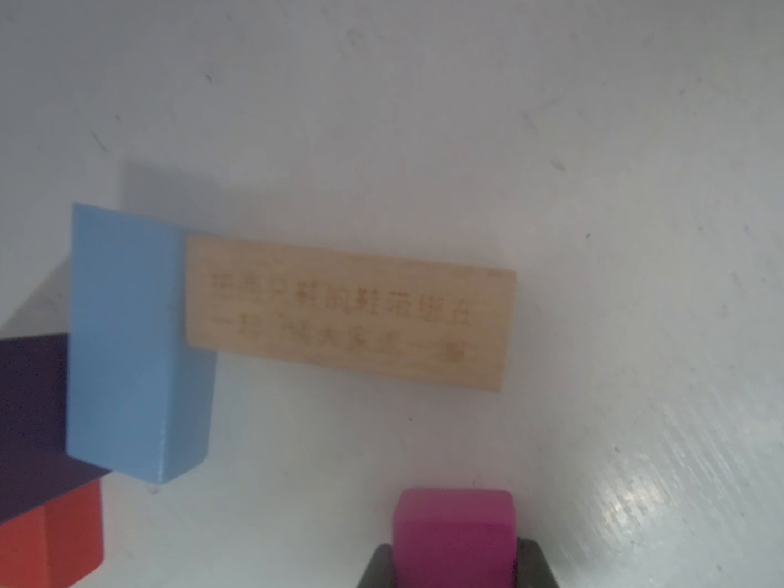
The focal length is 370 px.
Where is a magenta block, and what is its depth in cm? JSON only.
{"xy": [453, 528], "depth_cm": 7.7}
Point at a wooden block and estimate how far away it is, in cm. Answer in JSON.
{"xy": [390, 316], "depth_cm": 7.3}
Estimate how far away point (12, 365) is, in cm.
8.0
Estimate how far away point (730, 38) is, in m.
0.072
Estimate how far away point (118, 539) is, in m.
0.111
